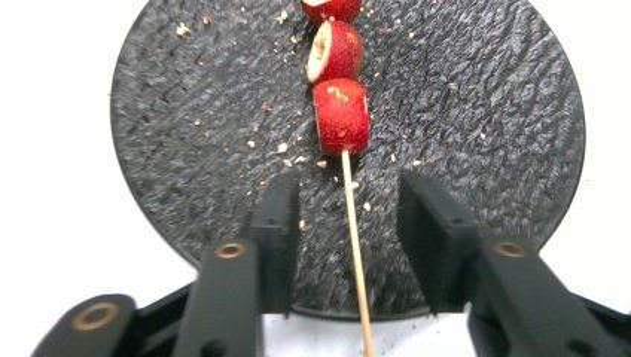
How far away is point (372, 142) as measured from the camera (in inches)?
5.82

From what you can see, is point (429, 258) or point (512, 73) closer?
point (429, 258)

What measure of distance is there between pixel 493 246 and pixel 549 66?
5.23 inches

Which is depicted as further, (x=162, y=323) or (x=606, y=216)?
(x=606, y=216)

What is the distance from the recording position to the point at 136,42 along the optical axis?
0.480 ft

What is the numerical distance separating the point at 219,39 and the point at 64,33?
0.295ft

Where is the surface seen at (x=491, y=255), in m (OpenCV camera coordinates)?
(0.036, 0.016, 0.066)

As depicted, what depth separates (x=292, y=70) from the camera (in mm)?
160

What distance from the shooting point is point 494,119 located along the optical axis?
15.1 centimetres

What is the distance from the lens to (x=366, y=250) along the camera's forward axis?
123 mm

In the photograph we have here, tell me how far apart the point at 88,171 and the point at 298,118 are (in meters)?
0.099

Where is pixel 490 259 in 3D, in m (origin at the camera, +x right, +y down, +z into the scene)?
(0.035, 0.016, 0.065)

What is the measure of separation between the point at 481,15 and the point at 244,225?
16.2cm

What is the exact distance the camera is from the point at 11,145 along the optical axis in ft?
0.490

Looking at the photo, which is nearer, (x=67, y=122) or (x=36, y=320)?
(x=36, y=320)

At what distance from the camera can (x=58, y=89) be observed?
16.1 cm

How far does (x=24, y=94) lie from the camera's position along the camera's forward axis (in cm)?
15.9
